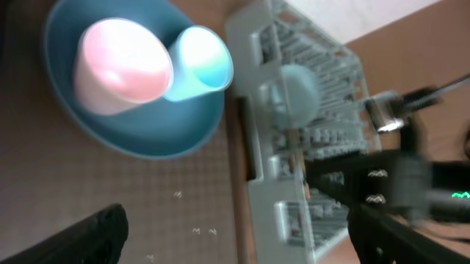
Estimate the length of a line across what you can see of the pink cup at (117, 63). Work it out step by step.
Actual span ≈ 7.6 cm
Edges: (102, 20), (134, 107)
Span in the image = √((134 - 102)² + (107 - 20)²) = 93 px
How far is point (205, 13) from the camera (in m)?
0.424
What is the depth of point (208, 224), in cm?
33.2
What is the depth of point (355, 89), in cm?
74.7
